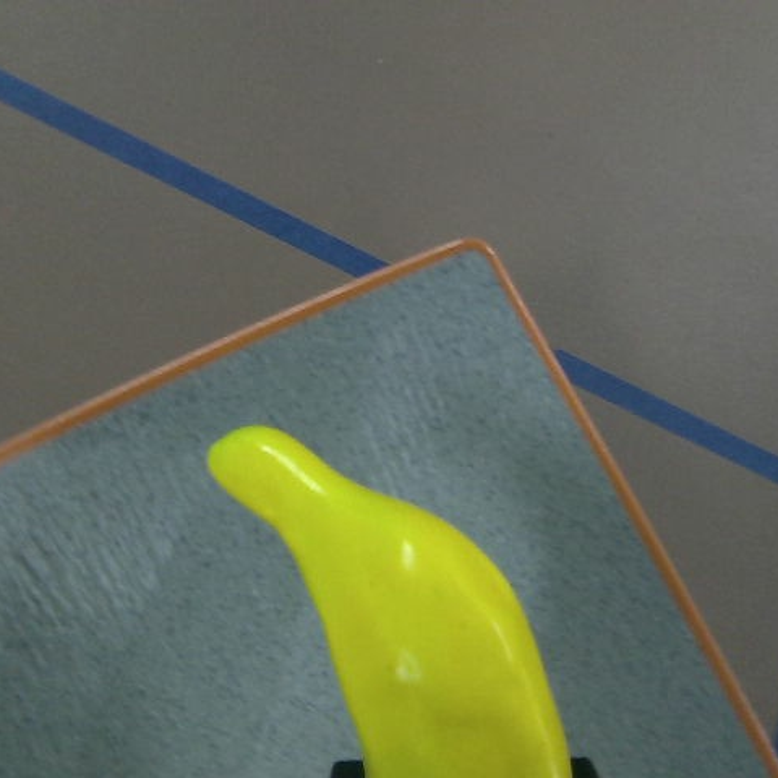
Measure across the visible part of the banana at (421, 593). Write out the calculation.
Real span ≈ 3.5 cm
Edge pixels: (329, 641), (488, 559)
Span in the image = √((488 − 329)² + (641 − 559)²) = 179 px
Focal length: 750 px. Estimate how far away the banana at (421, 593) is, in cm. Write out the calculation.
Depth = focal length × real span / span in the image = 750 × 3.5 / 179 = 14.7 cm
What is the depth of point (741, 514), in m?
0.29
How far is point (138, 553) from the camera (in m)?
0.20
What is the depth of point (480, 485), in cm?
22.0
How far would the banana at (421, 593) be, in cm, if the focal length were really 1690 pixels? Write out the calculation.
Depth = focal length × real span / span in the image = 1690 × 3.5 / 179 = 33.0 cm
